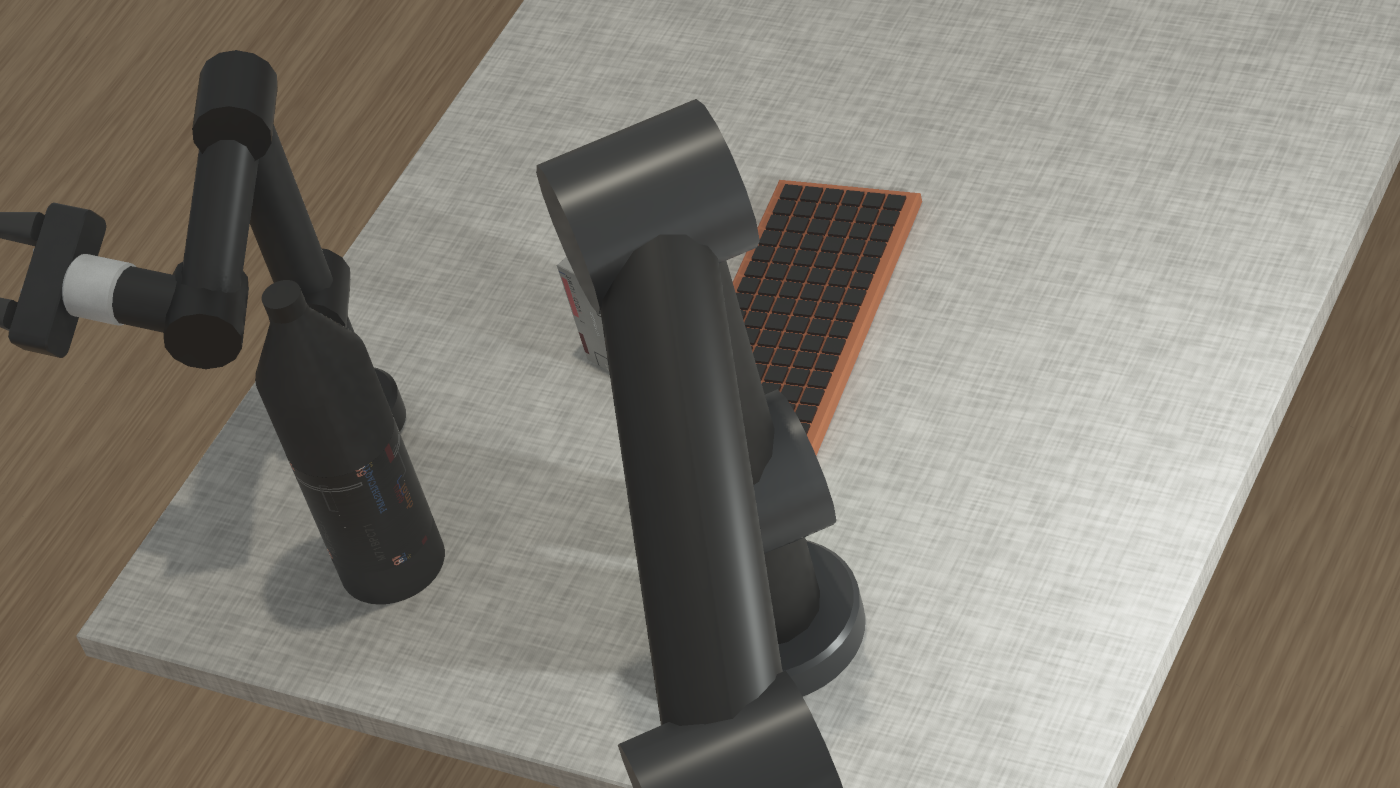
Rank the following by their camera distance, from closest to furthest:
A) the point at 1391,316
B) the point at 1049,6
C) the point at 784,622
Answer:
the point at 784,622, the point at 1049,6, the point at 1391,316

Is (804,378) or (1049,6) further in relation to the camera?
(1049,6)

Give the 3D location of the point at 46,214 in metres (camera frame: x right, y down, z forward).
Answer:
(-0.512, -0.141, 2.544)

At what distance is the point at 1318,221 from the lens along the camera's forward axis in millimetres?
2684

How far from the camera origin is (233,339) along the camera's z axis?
2.482 m

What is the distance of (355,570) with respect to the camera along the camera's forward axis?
257.5 cm

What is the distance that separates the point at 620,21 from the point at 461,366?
445 mm

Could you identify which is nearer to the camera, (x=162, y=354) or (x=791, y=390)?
(x=791, y=390)

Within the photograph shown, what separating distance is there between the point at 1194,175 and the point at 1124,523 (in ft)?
1.271

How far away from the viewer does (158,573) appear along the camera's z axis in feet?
8.777

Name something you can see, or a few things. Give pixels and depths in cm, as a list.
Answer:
- bottle [346, 451]: 247.4 cm

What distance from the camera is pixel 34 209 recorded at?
14.272ft

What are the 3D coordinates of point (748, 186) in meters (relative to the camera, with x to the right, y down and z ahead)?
(0.043, -0.182, 2.853)

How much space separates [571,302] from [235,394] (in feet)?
4.645

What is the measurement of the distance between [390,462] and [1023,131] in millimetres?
673

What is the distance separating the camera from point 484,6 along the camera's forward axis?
14.613ft

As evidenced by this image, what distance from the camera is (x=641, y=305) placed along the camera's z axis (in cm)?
213.1

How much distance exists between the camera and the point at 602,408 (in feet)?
8.866
